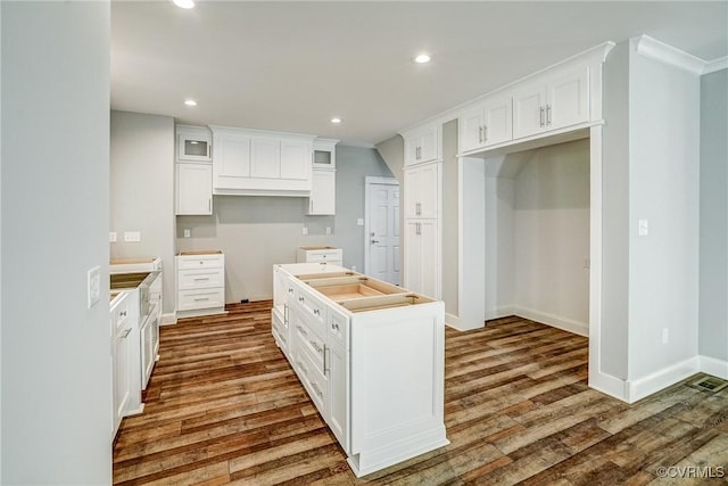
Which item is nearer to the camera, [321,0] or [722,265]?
[321,0]

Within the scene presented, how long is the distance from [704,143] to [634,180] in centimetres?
104

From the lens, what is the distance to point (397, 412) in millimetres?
1979

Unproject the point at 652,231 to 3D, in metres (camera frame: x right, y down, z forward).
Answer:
(2.18, -0.09, 2.75)

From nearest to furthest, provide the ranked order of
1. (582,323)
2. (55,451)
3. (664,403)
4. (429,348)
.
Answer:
(55,451), (429,348), (664,403), (582,323)

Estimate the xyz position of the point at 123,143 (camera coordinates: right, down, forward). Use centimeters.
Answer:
(-286, -118, 432)

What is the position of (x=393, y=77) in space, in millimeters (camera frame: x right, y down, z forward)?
(264, -1504, 3309)

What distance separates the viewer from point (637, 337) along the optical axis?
2.69m

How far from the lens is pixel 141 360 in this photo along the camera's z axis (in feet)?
8.54

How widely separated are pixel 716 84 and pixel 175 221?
19.4 feet

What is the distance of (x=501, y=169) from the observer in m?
4.59

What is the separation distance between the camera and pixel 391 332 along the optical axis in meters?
1.93

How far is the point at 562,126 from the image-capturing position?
297 centimetres

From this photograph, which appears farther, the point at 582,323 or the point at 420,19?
the point at 582,323

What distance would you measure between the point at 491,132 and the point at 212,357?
11.6 feet

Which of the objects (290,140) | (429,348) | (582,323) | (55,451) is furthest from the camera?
(290,140)

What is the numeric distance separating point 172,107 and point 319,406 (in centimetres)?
367

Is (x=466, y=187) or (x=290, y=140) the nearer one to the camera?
(x=466, y=187)

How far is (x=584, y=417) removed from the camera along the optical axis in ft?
7.95

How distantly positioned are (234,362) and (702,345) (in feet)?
13.5

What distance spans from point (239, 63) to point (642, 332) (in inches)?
150

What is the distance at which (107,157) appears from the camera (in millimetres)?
1290

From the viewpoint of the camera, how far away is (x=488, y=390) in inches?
110
